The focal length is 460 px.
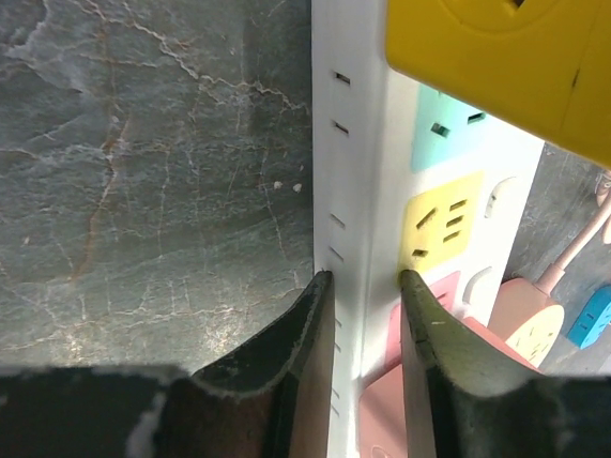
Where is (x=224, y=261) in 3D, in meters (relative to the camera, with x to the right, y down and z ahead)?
(-0.023, 0.010, 0.142)

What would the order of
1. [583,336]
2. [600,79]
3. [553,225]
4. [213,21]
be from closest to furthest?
[600,79] → [213,21] → [553,225] → [583,336]

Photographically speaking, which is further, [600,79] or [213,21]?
[213,21]

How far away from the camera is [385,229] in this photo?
12.7cm

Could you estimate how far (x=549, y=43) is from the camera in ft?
0.199

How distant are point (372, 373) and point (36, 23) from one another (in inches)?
5.43

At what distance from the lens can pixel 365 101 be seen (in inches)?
4.15

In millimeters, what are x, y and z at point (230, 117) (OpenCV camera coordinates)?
(-18, -28, 118)

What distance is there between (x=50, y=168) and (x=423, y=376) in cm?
8.6

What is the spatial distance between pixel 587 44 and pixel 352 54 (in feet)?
0.183

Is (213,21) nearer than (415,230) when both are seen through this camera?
Yes

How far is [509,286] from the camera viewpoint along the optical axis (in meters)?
0.263

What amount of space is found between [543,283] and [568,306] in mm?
144

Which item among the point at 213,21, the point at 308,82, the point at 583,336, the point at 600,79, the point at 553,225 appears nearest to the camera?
the point at 600,79

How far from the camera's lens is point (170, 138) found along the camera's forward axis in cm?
11.3

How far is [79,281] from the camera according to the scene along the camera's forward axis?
12.1 centimetres

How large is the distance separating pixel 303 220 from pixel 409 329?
6.0 centimetres

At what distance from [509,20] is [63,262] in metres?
0.107

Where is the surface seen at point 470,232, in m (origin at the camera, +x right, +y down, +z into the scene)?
(0.056, 0.001, 0.151)

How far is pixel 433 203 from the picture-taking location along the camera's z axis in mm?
132

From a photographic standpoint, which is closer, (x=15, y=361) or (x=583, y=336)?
(x=15, y=361)

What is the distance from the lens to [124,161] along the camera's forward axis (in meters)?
0.111

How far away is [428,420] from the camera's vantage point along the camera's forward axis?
0.230 feet
